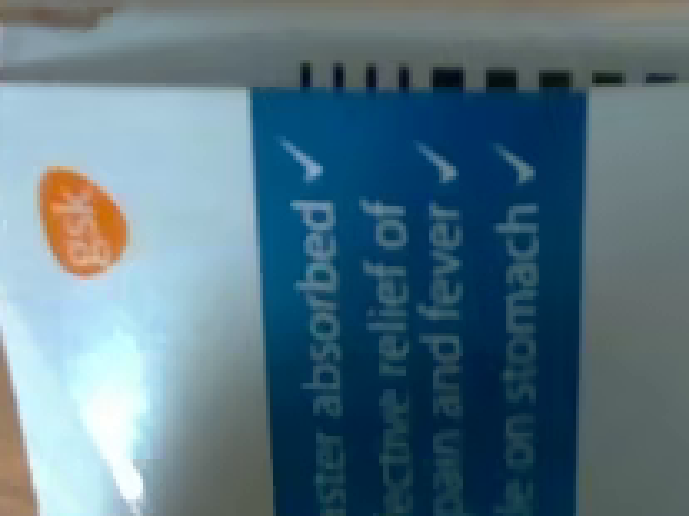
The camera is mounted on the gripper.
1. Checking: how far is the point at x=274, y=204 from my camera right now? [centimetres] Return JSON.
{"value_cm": 5.3}
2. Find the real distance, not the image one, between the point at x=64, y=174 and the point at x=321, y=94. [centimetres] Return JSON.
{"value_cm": 1.3}
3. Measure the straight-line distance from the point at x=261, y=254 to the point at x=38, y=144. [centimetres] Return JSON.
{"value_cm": 1.2}
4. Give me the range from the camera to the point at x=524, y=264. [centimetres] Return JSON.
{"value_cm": 5.3}
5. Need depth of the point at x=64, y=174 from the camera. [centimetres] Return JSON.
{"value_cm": 5.5}
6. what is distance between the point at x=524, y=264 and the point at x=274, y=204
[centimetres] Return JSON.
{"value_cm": 1.3}
